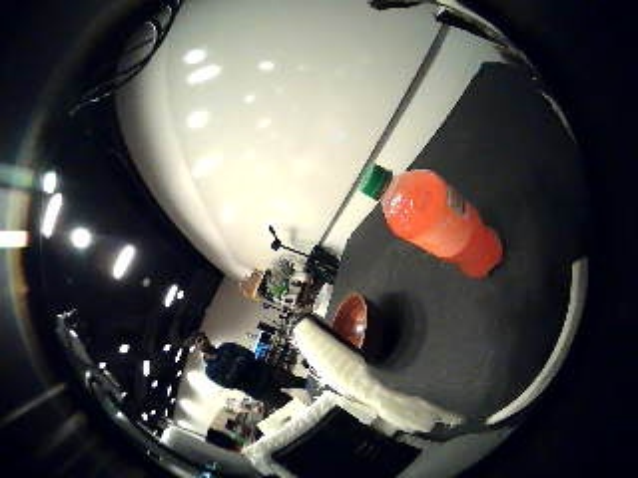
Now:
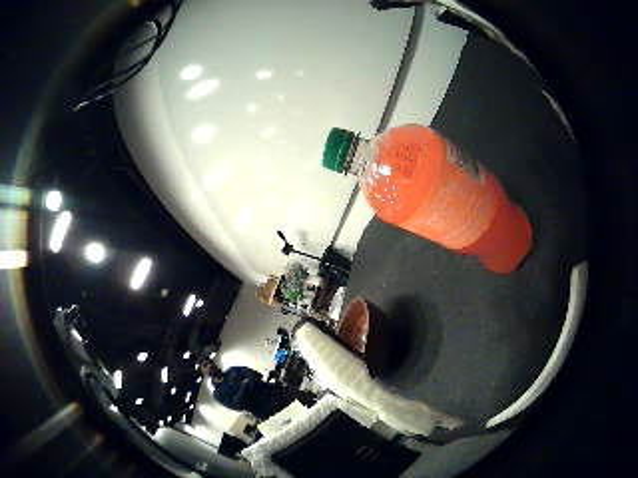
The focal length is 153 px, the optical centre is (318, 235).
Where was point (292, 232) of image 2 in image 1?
[282, 227]
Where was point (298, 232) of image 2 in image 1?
[288, 228]
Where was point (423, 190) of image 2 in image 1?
[430, 219]
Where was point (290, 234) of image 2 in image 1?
[280, 229]
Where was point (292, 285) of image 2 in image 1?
[277, 280]
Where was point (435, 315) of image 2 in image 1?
[421, 311]
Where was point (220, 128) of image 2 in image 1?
[220, 117]
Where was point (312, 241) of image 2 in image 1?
[300, 238]
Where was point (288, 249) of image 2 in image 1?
[277, 245]
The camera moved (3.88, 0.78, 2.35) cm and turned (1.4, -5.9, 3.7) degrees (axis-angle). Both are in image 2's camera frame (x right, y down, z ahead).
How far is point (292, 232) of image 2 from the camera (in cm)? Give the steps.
Same point in image 1: (282, 227)
Lens distortion: small
With the camera's turn undone = (282, 227) rotated by (-1.4, 5.9, -3.7) degrees = (298, 233)
Parallax in x = 298 - 292 = 6 px, too small to triangulate
Depth: about 126.5 cm
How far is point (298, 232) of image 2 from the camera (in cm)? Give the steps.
Same point in image 1: (288, 228)
Lens distortion: small
With the camera's turn undone = (288, 228) rotated by (-1.4, 5.9, -3.7) degrees = (304, 233)
Parallax in x = 304 - 298 = 6 px, too small to triangulate
Depth: about 123.5 cm
